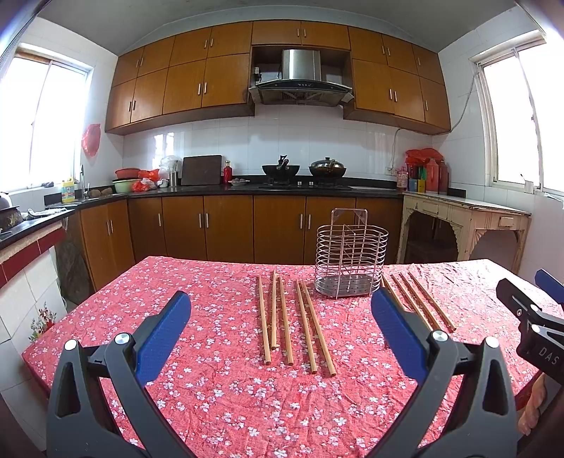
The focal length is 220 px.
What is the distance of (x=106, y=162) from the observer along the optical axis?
1.709 m

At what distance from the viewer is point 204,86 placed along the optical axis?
4.900 feet

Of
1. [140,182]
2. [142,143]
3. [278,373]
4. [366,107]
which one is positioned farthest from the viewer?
[142,143]

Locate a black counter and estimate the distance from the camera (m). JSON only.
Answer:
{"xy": [246, 188], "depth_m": 1.600}

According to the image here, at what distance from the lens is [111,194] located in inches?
65.31

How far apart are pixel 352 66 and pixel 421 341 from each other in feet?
6.854

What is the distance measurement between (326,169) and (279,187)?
1.324 feet

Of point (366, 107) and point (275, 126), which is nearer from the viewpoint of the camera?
point (366, 107)

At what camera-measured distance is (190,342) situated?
26.6 centimetres

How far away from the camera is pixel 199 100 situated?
152.6 cm

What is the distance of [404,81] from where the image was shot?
1.439 m

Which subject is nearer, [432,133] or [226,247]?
[226,247]

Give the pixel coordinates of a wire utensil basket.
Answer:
[350, 255]

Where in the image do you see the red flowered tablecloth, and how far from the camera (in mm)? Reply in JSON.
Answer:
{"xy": [211, 394], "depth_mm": 184}

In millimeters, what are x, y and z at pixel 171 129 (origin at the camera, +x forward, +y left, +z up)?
(1932, 1175, 1057)

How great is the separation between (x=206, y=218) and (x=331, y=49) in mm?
1841

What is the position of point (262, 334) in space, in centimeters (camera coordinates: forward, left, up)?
(30.1, 2.9, -16.0)

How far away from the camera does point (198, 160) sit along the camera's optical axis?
1.943 m

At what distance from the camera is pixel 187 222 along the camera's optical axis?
1.561m

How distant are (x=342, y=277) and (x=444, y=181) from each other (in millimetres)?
1963
